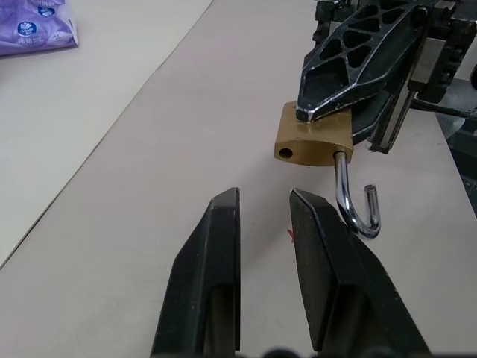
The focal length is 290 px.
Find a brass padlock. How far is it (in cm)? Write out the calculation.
Pixel: (303, 143)
Edge pixels: (278, 131), (352, 140)
Size in the image = √((352 − 278)² + (140 − 131)²) = 75 px
Physical size ≈ 2.3 cm
Distance = focal length × physical size ÷ size in the image = 290 × 2.3 ÷ 75 = 8.9 cm
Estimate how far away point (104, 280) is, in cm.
20.5
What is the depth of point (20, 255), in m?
0.21
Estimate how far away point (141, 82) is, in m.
0.38
